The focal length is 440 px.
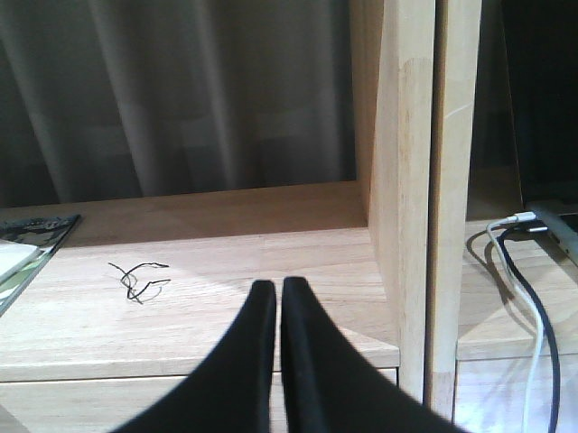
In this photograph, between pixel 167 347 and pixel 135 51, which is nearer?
pixel 167 347

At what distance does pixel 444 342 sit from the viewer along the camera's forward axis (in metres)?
0.327

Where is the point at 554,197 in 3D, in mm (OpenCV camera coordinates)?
(288, -2, 471)

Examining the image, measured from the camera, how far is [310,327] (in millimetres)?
89

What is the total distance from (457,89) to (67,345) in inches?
13.98

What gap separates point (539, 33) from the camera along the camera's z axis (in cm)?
45.7

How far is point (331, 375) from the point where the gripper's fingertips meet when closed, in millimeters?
48

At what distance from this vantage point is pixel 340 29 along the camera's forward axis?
592 mm

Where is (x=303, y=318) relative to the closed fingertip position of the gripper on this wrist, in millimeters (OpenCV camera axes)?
(5, -5, -28)

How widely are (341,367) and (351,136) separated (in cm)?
59.6

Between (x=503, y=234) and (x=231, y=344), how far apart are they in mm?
408

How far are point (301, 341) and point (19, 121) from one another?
0.732 meters

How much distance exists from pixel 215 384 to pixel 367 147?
1.291 feet

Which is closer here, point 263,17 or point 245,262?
point 245,262

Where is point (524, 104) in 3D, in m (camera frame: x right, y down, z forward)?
(0.253, -0.098, 0.466)

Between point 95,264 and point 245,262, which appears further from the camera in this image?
point 95,264

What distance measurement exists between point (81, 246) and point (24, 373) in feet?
0.627

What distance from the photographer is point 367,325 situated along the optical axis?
0.354 m

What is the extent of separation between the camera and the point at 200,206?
0.580 m

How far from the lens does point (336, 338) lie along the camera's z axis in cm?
8.5

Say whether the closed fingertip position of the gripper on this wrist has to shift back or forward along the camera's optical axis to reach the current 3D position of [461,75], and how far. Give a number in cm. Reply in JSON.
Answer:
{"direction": "forward", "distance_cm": 12.5}

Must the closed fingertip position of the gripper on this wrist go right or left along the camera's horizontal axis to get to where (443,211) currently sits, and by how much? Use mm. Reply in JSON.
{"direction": "right", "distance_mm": 102}

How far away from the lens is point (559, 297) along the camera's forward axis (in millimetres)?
362

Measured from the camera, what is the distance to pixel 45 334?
392 millimetres

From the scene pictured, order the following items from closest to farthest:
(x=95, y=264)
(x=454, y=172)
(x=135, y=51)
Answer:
(x=454, y=172), (x=95, y=264), (x=135, y=51)

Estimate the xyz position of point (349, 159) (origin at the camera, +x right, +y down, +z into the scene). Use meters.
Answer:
(0.105, -0.059, 0.665)

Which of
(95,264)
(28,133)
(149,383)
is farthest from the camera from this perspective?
(28,133)
